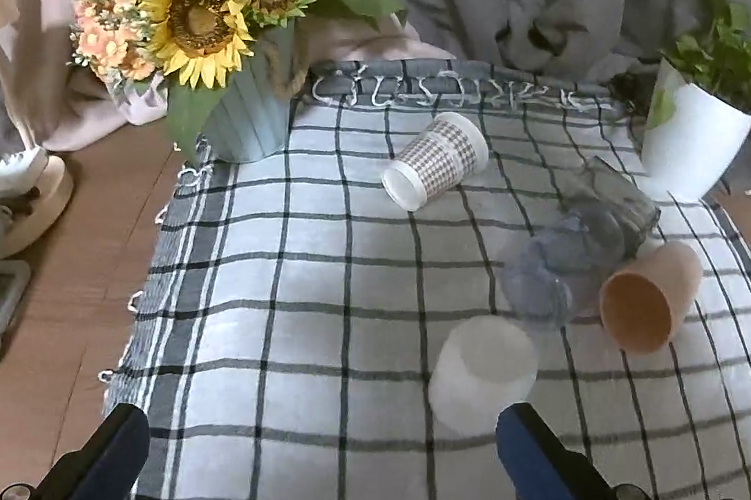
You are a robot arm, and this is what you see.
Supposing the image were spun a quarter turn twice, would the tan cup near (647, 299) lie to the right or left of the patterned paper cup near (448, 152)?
left
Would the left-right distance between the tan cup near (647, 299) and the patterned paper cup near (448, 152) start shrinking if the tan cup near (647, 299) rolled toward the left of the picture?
yes
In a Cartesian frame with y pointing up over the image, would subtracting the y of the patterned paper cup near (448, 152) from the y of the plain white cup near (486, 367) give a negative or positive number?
negative
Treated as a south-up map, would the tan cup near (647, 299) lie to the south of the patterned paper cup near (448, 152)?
no
